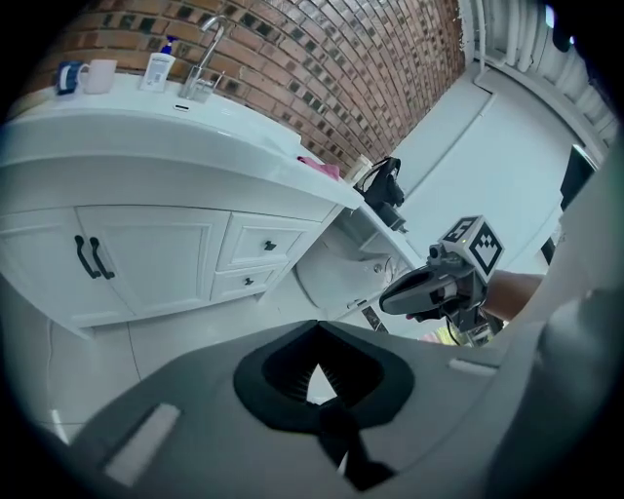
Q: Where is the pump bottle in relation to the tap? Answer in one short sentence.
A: The pump bottle is on the counter next to the tap.
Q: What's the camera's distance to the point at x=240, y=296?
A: approx. 63.3 centimeters
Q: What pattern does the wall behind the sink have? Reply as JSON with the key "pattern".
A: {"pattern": "brick"}
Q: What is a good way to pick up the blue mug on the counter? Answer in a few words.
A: Grip its handle, keeping it upright.
